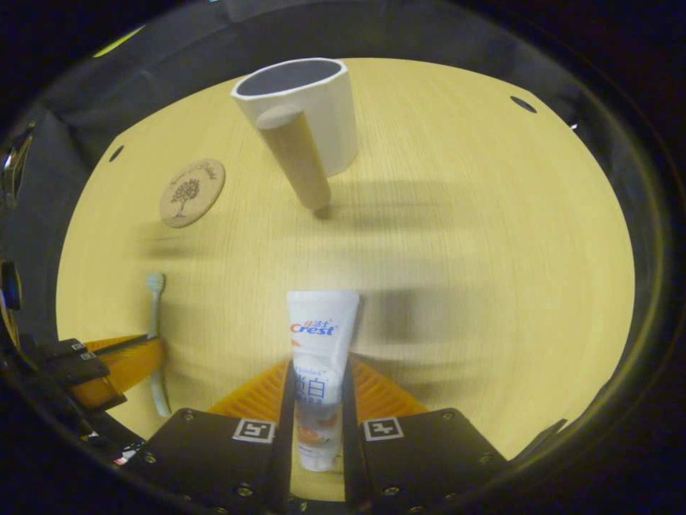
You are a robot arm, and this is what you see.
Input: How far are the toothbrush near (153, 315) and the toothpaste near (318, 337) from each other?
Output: About 184 millimeters
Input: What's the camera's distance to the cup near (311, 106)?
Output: About 108 millimeters
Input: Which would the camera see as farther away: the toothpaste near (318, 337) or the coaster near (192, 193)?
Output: The coaster
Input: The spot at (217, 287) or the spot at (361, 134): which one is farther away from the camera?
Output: The spot at (361, 134)
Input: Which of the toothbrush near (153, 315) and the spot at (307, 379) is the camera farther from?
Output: The toothbrush near (153, 315)
